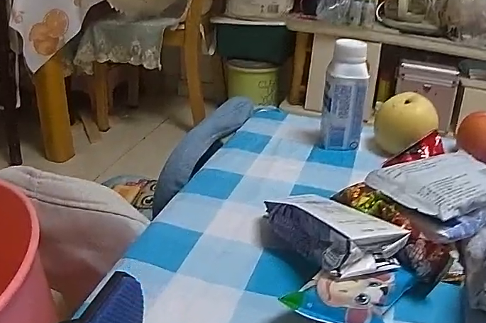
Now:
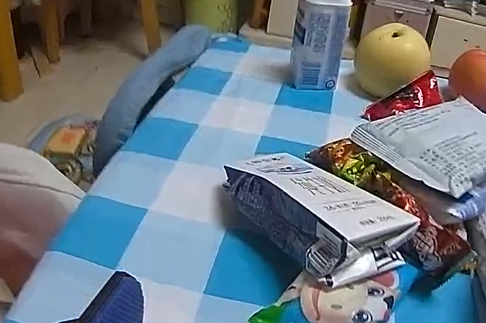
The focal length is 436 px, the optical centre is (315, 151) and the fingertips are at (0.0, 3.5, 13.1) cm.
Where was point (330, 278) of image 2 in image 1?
[339, 270]
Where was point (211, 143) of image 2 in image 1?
[253, 188]
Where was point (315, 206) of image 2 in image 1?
[329, 220]
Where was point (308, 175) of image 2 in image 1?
[328, 205]
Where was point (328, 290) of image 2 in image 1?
[337, 280]
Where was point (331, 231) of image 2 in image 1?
[340, 235]
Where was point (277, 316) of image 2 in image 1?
[299, 299]
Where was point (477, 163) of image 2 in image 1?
[463, 196]
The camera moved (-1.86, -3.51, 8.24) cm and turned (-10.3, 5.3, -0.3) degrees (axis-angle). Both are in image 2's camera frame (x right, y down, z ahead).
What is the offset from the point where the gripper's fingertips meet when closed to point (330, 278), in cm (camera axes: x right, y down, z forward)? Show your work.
In image 1: (339, 270)
Lens distortion: small
Without the rotation = (339, 270) rotated by (10.3, -5.3, 0.3) degrees = (298, 189)
Parallax in y = 189 - 278 = -89 px
Pixels from centre = 189 - 151 = 38 px
Depth = (focal length × move down - pixels from centre × move ahead) / parallax = (436 × (-3.51) - 38 × 8.24) / (-89) = (-1530.36 - 313.12) / (-89) = -1843.48 / (-89) = 20.7 cm
Right of the camera ≈ 0.7 cm
Down from the camera ≈ 6.2 cm
Offset = (right, down, depth) - fingertips = (0.7, 6.2, 20.7) - (0.0, 3.5, 13.1) = (0.7, 2.7, 7.6) cm
If I closed now, would that point be between the fingertips? no
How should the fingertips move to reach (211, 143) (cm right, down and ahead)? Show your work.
In image 1: (253, 188)
Lens distortion: small
Without the rotation = (253, 188) rotated by (10.3, -5.3, 0.3) degrees = (211, 109)
Parallax in y = 109 - 143 = -34 px
Pixels from centre = 109 - 151 = -42 px
Depth = (focal length × move down - pixels from centre × move ahead) / parallax = (436 × (-3.51) - (-42) × 8.24) / (-34) = (-1530.36 - (-346.08)) / (-34) = -1184.28 / (-34) = 34.8 cm
Right of the camera ≈ -8.5 cm
Down from the camera ≈ -0.7 cm
Offset = (right, down, depth) - fingertips = (-8.5, -0.7, 34.8) - (0.0, 3.5, 13.1) = (-8.5, -4.2, 21.7) cm
If I closed now, would that point be between the fingertips? no
